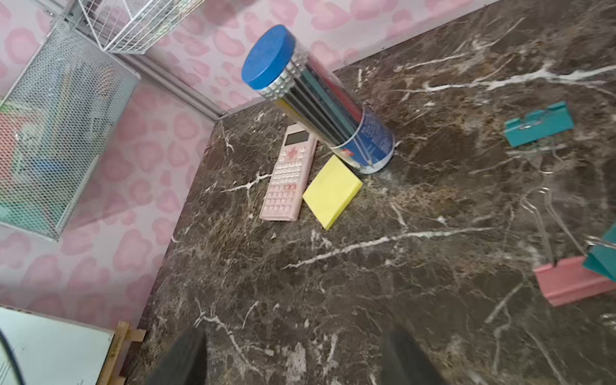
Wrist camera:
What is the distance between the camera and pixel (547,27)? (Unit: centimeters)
37.0 centimeters.
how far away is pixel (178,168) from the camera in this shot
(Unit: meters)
0.873 meters from the camera.
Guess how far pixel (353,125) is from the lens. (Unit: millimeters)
402 millimeters from the camera.
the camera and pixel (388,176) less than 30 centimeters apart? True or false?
false
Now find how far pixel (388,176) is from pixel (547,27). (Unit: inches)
It comes to 8.8 inches.
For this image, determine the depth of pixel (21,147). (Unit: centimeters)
The depth is 57.0 centimeters.
